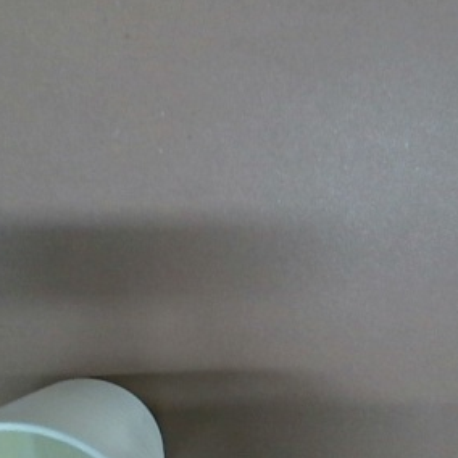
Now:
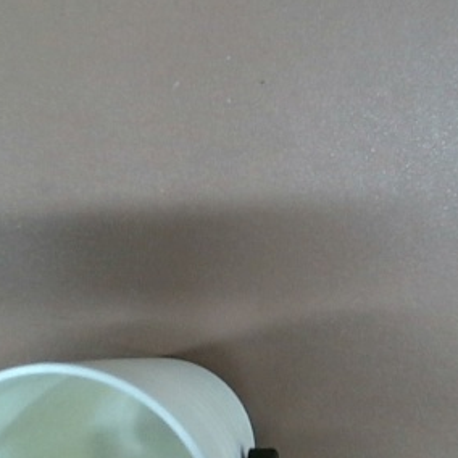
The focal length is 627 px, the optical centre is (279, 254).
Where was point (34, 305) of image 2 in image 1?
out of view
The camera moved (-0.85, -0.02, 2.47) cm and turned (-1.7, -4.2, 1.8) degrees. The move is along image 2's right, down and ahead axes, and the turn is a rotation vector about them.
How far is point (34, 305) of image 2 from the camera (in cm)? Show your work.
Match in image 1: out of view, so can't triangulate
Estimated depth: about 20.1 cm
